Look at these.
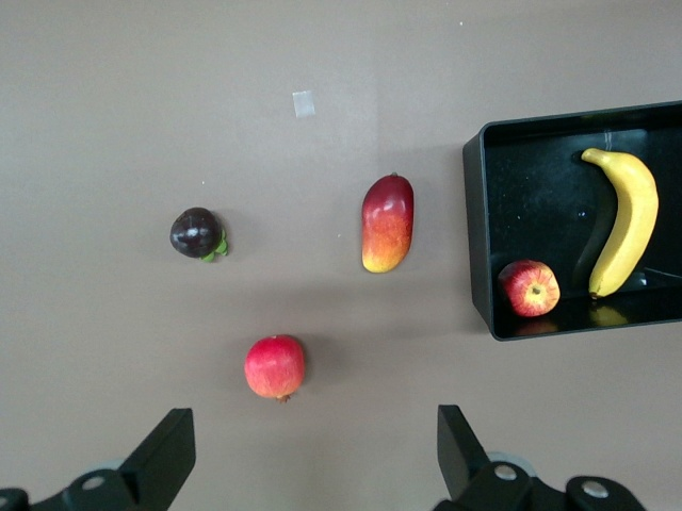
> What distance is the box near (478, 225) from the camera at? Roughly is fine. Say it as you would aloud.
four hundred seventy-eight millimetres
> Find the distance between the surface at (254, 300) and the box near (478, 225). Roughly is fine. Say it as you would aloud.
three hundred six millimetres
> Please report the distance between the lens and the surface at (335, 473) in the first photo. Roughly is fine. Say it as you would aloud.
six hundred eleven millimetres
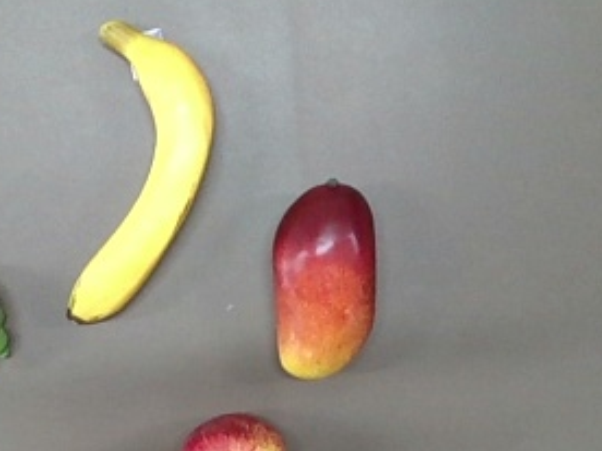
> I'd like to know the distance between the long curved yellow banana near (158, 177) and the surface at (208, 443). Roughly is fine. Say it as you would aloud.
one hundred sixty-six millimetres
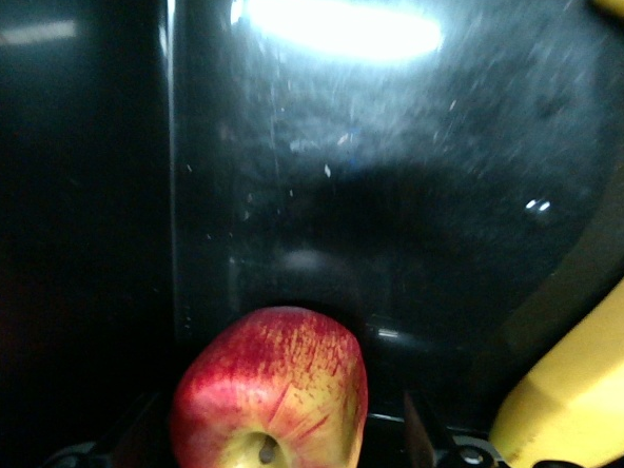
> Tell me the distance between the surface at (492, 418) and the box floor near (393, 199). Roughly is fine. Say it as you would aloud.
one hundred fifteen millimetres
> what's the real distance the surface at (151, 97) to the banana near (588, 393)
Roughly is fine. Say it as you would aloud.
one hundred ninety-four millimetres
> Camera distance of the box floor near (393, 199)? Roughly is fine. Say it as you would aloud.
one hundred sixty-three millimetres
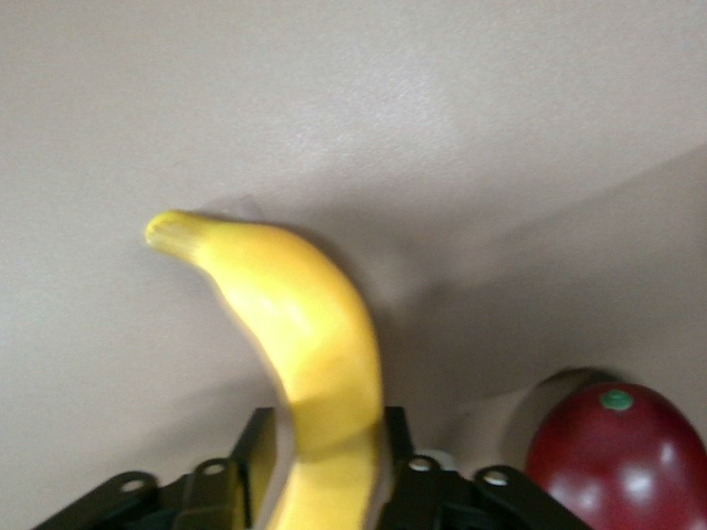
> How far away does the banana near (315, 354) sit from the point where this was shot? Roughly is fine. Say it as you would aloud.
one hundred forty-seven millimetres
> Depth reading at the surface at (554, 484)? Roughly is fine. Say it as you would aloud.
one hundred forty-six millimetres
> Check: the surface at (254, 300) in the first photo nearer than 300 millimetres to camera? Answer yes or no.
no
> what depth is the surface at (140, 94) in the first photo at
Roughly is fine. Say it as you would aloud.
five hundred fourteen millimetres
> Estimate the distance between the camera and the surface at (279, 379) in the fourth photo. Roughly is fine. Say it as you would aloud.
one hundred fifty-three millimetres
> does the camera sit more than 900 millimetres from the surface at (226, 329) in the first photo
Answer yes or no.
no
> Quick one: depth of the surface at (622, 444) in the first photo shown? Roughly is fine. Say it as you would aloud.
six hundred three millimetres
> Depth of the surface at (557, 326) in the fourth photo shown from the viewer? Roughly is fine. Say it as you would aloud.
one hundred seventy-six millimetres
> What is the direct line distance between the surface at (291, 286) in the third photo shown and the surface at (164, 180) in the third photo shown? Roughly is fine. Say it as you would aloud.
sixty-nine millimetres
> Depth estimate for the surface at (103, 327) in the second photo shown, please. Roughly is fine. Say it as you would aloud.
five hundred fifty millimetres
